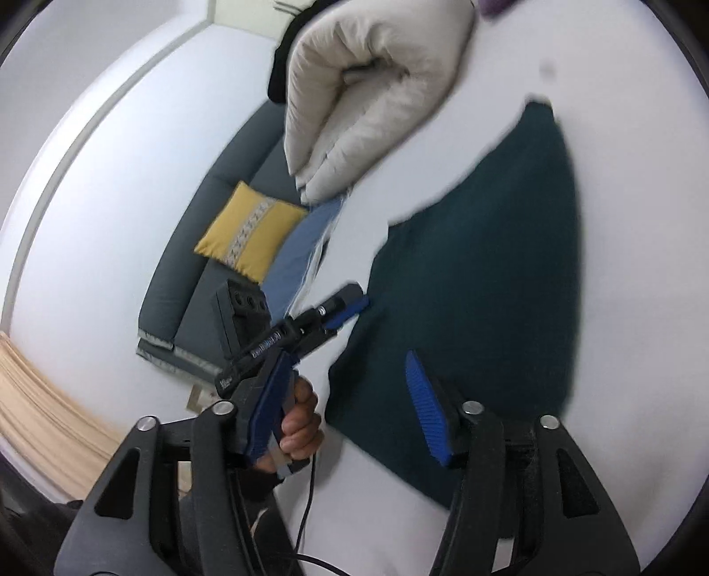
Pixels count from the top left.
Tell me how far into the scene the grey sofa @ (176,277) sits, measured from the camera. Report lengths in inches. No need to be exact. -> About 51 inches.
How far is the yellow cushion @ (250,231) from me, looking through this camera in inches? No need to be exact. -> About 46 inches.
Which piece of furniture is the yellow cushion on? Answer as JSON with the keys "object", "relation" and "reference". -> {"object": "yellow cushion", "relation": "on", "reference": "sofa"}
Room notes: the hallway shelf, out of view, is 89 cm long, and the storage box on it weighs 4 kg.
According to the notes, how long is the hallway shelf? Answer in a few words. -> 89 cm
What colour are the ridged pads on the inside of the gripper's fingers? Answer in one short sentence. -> The ridged pads are blue.
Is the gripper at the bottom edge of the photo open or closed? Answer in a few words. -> It is open.
